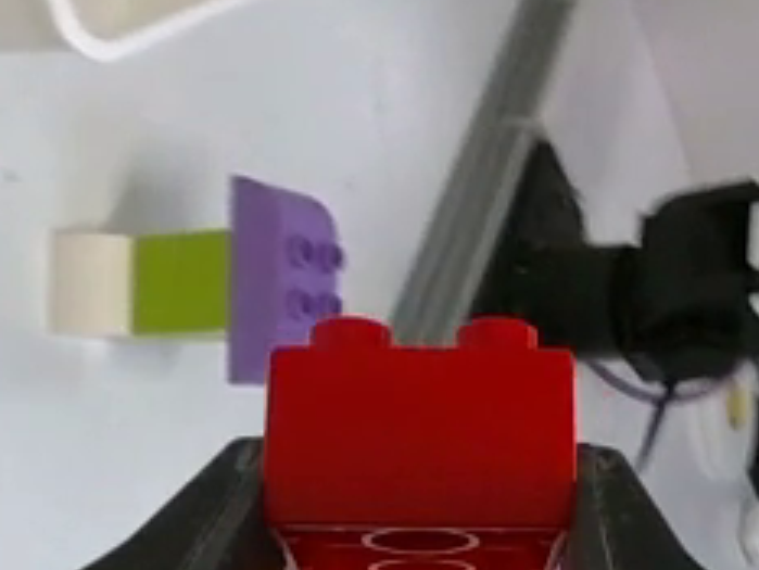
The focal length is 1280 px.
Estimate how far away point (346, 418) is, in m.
0.13
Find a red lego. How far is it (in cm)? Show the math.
Pixel: (421, 464)
Edges: (265, 470), (574, 470)
Apparent span = 574 − 265 = 309 px
Real span ≈ 3.1 cm
Depth = focal length × real span ÷ apparent span = 1280 × 3.1 ÷ 309 = 12.8 cm
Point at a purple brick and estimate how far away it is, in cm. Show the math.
Pixel: (285, 252)
Edges: (233, 280), (337, 282)
Apparent span = √((337 − 233)² + (282 − 280)²) = 104 px
Real span ≈ 3.3 cm
Depth = focal length × real span ÷ apparent span = 1280 × 3.3 ÷ 104 = 40.6 cm
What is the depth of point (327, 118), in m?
0.54
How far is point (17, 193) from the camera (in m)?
0.39
